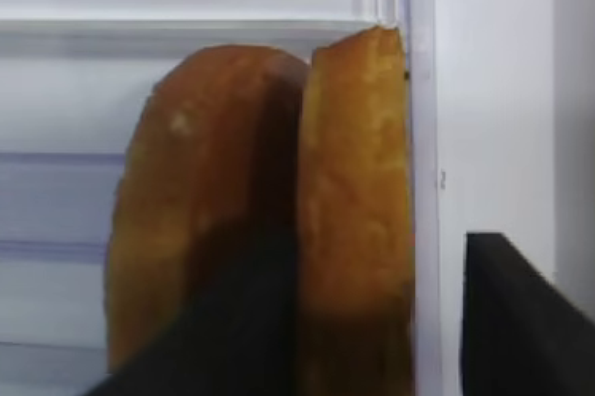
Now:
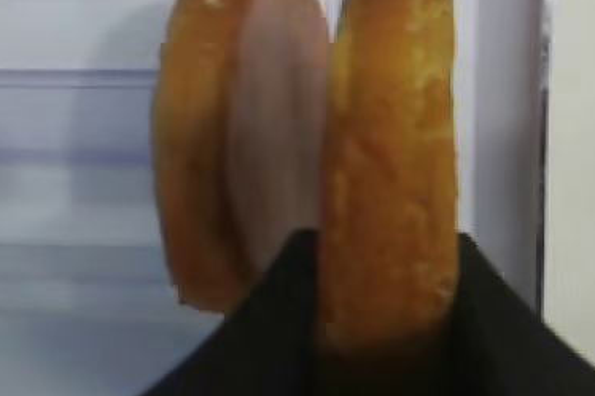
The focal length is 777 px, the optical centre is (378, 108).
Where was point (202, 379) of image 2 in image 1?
on the gripper
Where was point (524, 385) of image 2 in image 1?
on the gripper
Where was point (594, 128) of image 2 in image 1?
out of view
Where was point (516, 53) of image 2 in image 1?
out of view
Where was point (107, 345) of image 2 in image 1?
out of view
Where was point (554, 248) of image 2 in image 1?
out of view
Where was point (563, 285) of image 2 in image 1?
out of view
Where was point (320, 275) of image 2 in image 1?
on the gripper
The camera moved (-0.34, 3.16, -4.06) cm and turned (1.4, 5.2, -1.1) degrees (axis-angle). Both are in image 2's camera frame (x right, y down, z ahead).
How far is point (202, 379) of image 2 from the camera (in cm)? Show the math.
Match in image 1: it moves with the camera, so can't triangulate
Depth ≈ 7.6 cm
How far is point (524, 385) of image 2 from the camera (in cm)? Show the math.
Match in image 1: it moves with the camera, so can't triangulate
Depth ≈ 7.5 cm
